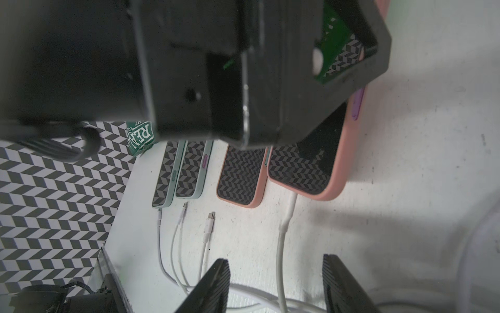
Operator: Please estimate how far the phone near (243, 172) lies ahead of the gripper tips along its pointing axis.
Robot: 9.8 centimeters
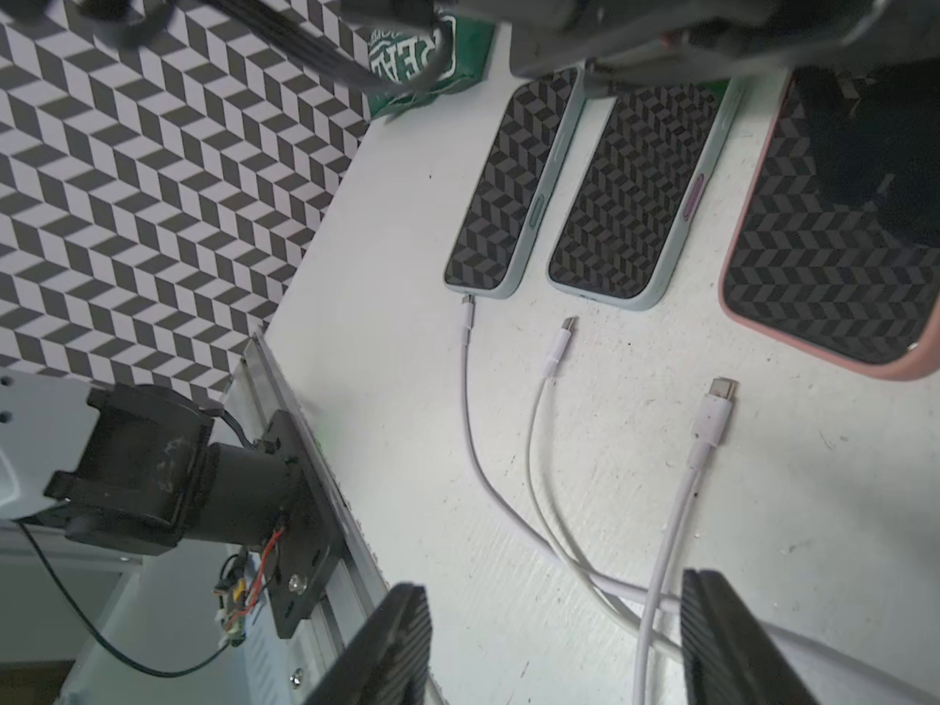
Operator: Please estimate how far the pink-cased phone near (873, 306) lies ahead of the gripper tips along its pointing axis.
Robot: 4.7 centimeters
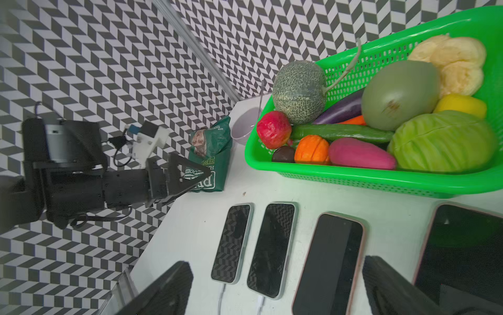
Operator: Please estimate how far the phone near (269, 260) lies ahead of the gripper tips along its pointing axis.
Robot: 13.7 centimeters
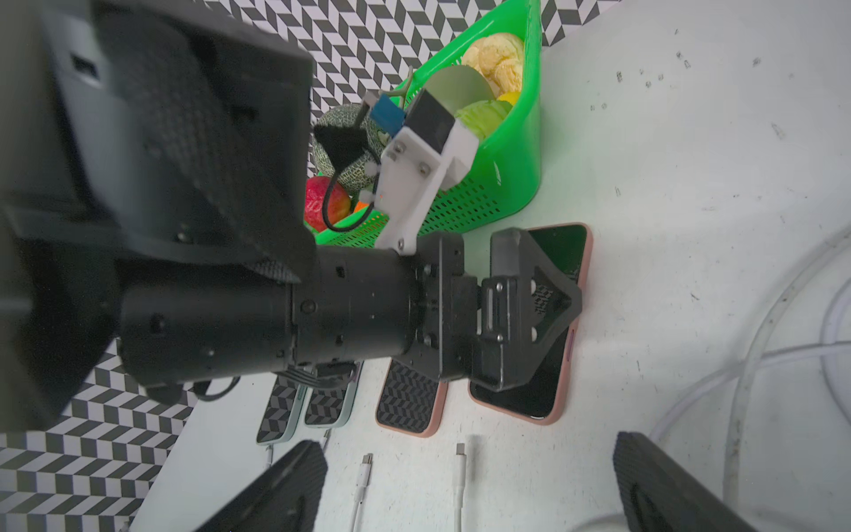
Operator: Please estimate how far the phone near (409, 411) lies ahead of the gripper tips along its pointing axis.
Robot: 11.0 centimeters
